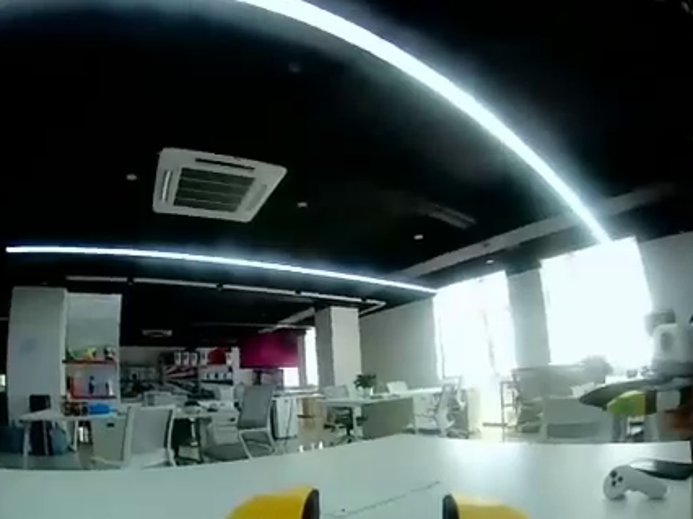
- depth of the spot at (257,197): 269 cm.
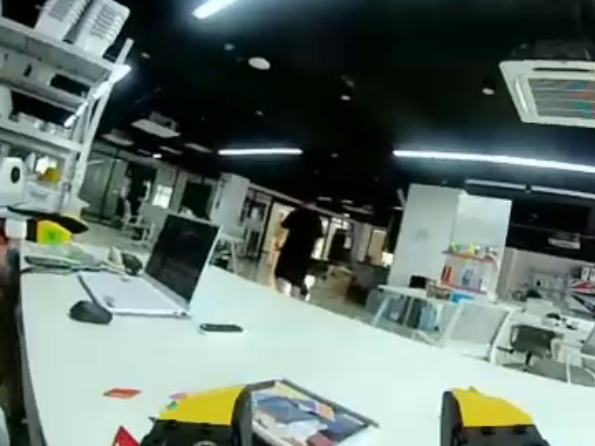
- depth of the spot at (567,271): 393 cm.
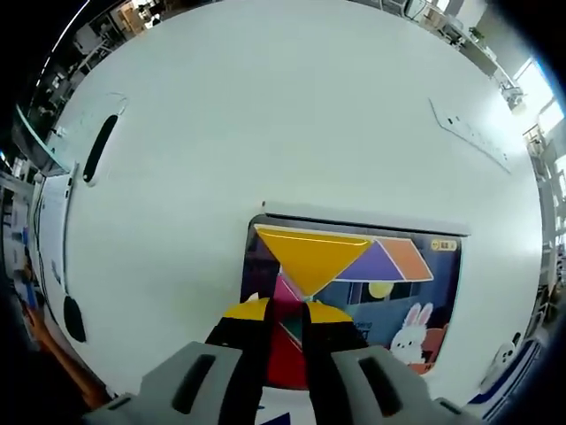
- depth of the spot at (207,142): 21 cm.
